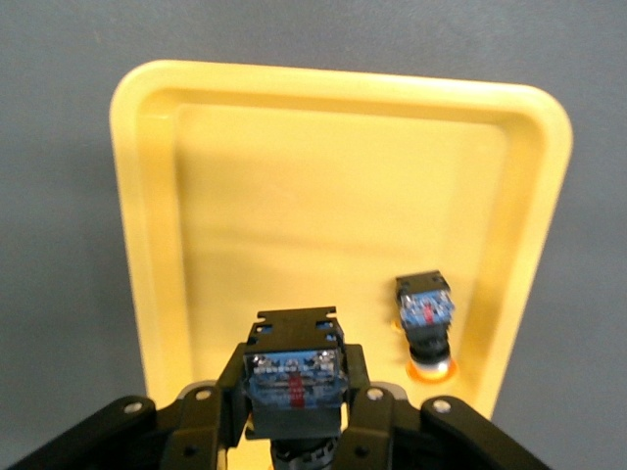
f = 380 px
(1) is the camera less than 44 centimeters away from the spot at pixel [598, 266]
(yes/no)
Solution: yes
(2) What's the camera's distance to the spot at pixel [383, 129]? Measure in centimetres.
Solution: 24 centimeters
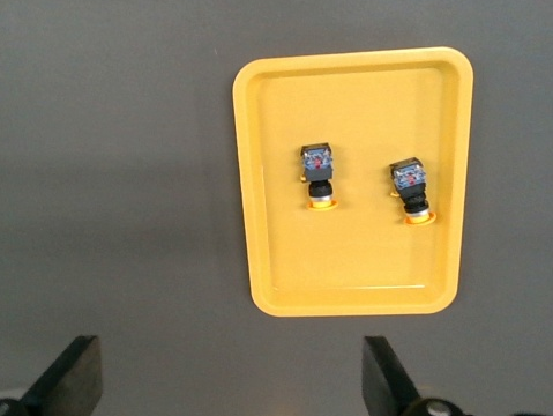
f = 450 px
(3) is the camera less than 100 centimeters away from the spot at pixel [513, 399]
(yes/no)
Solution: yes
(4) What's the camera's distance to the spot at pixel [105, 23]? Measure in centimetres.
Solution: 51 centimeters
